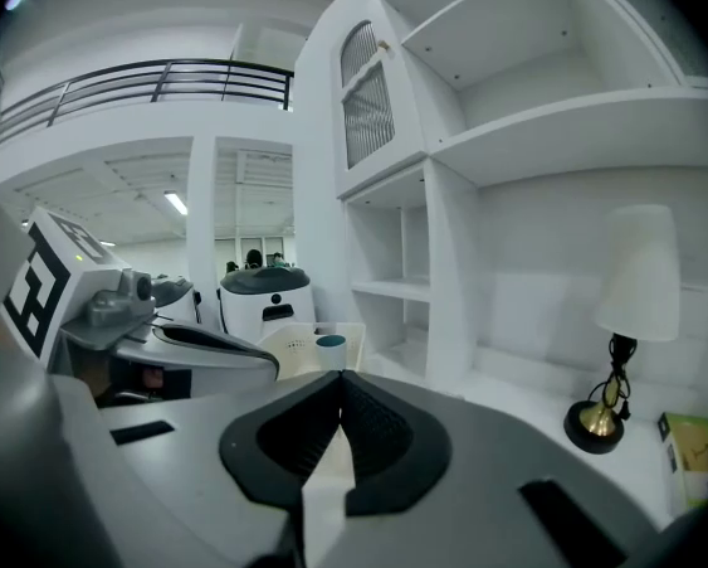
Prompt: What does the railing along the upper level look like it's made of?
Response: Black-painted metal

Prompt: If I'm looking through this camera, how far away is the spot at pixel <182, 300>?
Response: It's roughly 723 mm from the lens.

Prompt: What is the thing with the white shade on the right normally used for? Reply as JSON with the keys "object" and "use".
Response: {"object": "table lamp", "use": "lighting up a desk or room"}

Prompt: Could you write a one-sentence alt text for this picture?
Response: A wrist-camera view over a robot gripper facing a white desk and shelving unit in a bright room with an upper balcony.

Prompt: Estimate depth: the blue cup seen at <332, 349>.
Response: About 428 mm from the camera.

